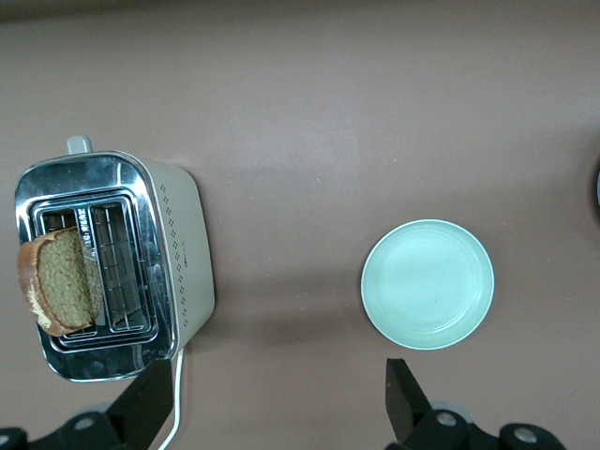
> The toaster should sit in the middle of the final image. Trimming is not allowed, only adding canvas: which side, left or right?
Left.
> Which word, right or left, makes 'the toaster is not to the ___ of the gripper' false from the camera's view?
Left.
> Poking the blue plate at <427, 272> so it moves toward the image's vertical centre line: right or left side?
Right.
